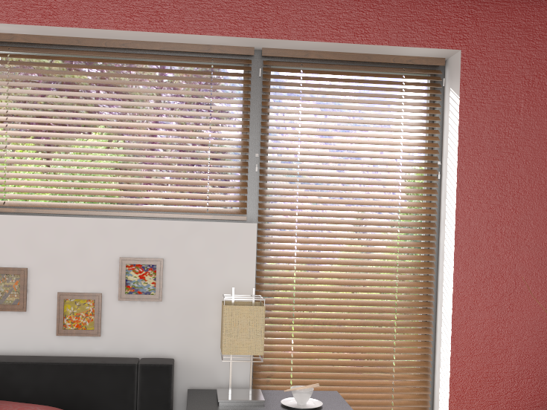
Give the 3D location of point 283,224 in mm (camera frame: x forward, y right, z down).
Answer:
(3416, 49, 103)

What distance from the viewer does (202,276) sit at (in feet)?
10.1

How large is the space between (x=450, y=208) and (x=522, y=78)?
74cm

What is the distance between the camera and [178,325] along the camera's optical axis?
305 centimetres

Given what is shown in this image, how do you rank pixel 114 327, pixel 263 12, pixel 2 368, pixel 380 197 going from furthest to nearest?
1. pixel 380 197
2. pixel 263 12
3. pixel 114 327
4. pixel 2 368

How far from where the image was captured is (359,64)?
3.51 meters

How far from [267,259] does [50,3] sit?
1622mm

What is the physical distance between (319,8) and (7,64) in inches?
61.4

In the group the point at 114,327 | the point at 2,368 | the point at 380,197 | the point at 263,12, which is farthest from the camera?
the point at 380,197

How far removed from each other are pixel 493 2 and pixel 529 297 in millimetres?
1492

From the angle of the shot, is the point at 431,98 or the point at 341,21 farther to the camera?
the point at 431,98

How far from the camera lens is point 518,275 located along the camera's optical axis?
335 cm

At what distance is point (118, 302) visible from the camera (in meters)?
3.02

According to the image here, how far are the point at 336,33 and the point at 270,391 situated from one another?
1758 mm

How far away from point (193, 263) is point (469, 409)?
157 cm

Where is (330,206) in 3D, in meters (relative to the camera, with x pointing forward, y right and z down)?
(3.45, 0.30, 0.01)

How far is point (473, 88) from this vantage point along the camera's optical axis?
336cm

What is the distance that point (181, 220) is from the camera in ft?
11.1

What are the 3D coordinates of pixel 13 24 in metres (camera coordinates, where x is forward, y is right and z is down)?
(3.12, -1.23, -0.85)

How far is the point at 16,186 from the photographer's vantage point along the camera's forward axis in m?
3.31

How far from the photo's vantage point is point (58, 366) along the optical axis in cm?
279

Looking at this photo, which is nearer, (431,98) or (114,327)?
(114,327)

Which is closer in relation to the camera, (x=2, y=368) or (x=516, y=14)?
(x=2, y=368)
